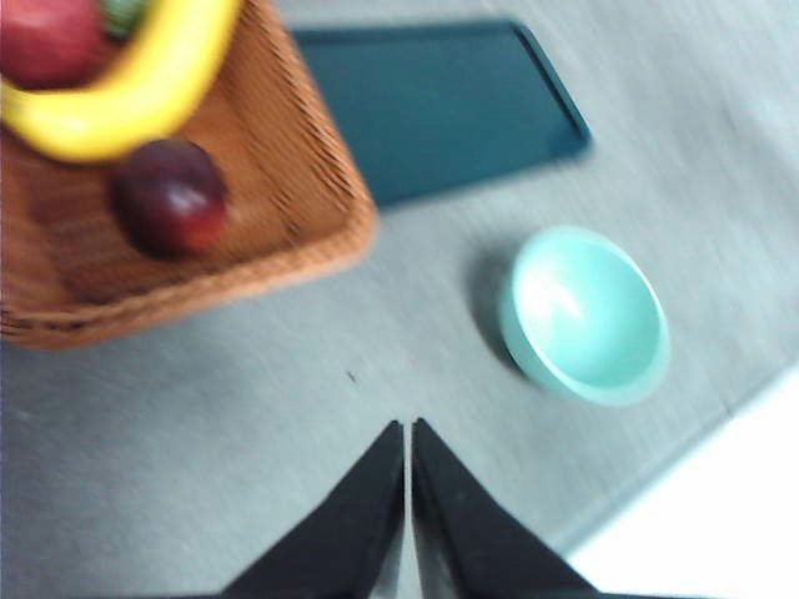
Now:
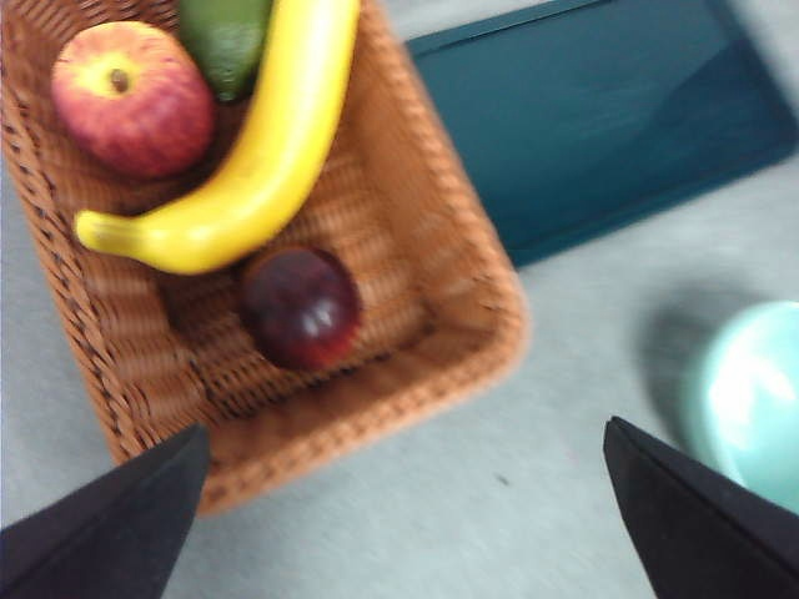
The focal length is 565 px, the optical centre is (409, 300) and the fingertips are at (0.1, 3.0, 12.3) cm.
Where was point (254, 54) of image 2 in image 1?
out of view
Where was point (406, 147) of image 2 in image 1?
[277, 87]
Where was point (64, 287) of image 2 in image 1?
out of view
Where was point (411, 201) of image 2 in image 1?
[279, 135]
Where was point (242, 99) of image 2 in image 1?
[125, 34]
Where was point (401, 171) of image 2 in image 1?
[272, 111]
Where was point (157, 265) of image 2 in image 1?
[40, 144]
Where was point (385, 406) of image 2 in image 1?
[246, 270]
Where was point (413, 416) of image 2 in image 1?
[274, 280]
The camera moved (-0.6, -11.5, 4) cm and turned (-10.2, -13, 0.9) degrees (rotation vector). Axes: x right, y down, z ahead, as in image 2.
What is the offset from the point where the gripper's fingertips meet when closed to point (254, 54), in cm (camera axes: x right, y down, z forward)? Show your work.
Same point in image 1: out of view, so can't triangulate
Estimated depth ≈ 29.3 cm
Right of the camera = (x − centre x) × depth ÷ focal length = (254 − 409) × 29.3 ÷ 565 = -8.0 cm
Down from the camera = (y − centre y) × depth ÷ focal length = (54 − 300) × 29.3 ÷ 565 = -12.8 cm
From the fingertips = (right, down, depth) − fingertips = (-8.0, -12.8, 29.3) − (0.1, 3.0, 12.3) = (-8.1, -15.8, 17.0) cm
Is that point where the fingertips would close? no
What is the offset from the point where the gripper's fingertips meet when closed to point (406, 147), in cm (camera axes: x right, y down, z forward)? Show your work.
Same point in image 1: (277, 87)
Lens distortion: small
Without the rotation = (277, 87) rotated by (10.2, 13, -0.9) degrees = (398, -28)
Disparity in y = -28 − 147 = -175 px
Pixels from centre = -28 − 300 = -328 px
Depth = (focal length × move down − pixels from centre × move ahead) ÷ disparity = (565 × (-11.5) − (-328) × 4) ÷ (-175) = (-6497.5 − (-1312)) ÷ (-175) = -5185.5 ÷ (-175) = 29.6 cm
Right of the camera = (x − centre x) × depth ÷ focal length = (406 − 409) × 29.6 ÷ 565 = -0.2 cm
Down from the camera = (y − centre y) × depth ÷ focal length = (147 − 300) × 29.6 ÷ 565 = -8.0 cm
From the fingertips = (right, down, depth) − fingertips = (-0.2, -8.0, 29.6) − (0.1, 3.0, 12.3) = (-0.3, -11.0, 17.3) cm
Is that point where the fingertips would close? no
